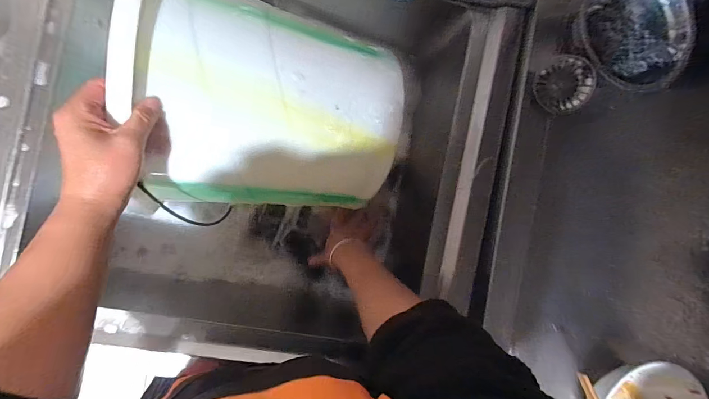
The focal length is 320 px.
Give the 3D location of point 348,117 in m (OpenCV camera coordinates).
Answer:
(-0.008, -0.105, 0.412)

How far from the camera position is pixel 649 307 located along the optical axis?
0.58 m

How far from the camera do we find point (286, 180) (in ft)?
1.40

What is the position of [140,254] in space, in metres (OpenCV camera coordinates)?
(-0.379, 0.098, 0.571)

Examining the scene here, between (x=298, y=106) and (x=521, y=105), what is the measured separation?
1.042 ft

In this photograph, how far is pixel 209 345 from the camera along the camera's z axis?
40.9 cm

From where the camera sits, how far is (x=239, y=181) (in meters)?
0.41

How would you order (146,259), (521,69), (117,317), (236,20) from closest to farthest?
(236,20) < (117,317) < (521,69) < (146,259)

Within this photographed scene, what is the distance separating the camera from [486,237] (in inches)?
18.48

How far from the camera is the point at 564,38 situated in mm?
470

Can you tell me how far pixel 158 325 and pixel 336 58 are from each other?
40.7 cm

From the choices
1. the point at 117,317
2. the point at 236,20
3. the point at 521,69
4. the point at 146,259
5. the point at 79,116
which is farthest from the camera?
the point at 146,259

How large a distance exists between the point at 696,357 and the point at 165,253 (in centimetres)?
95.1

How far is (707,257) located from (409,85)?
0.72 meters

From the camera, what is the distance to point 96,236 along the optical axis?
274 millimetres

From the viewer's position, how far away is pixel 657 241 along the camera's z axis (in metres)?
0.63

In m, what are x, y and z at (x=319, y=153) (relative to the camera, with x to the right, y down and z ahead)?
(-0.045, -0.060, 0.415)

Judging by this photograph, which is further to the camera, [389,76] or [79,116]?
[389,76]

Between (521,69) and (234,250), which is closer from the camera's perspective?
(521,69)

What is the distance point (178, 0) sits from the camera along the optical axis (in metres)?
0.33

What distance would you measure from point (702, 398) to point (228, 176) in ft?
2.35

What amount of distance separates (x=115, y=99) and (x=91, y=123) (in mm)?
33

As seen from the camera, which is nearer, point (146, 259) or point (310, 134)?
point (310, 134)
